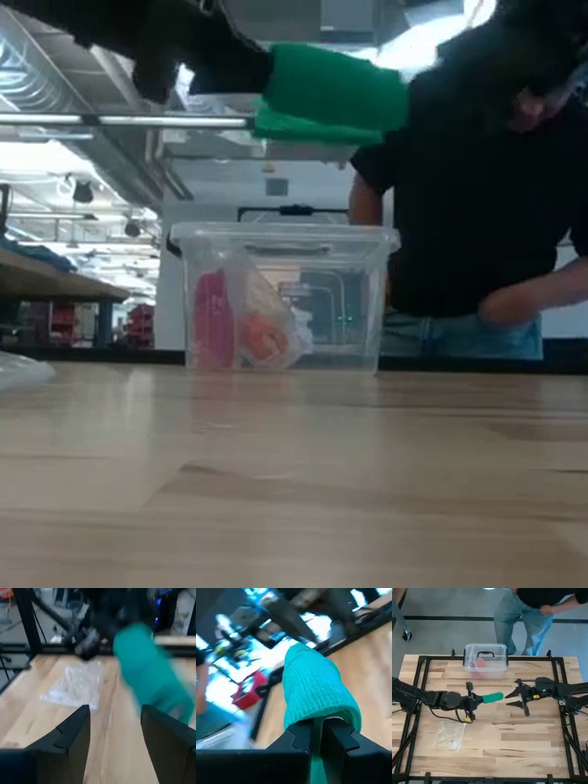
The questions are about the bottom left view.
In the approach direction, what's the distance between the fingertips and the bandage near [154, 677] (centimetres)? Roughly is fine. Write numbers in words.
two centimetres
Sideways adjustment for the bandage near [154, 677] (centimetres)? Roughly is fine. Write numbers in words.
right three centimetres
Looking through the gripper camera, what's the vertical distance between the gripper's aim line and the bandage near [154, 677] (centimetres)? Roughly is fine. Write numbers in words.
up two centimetres
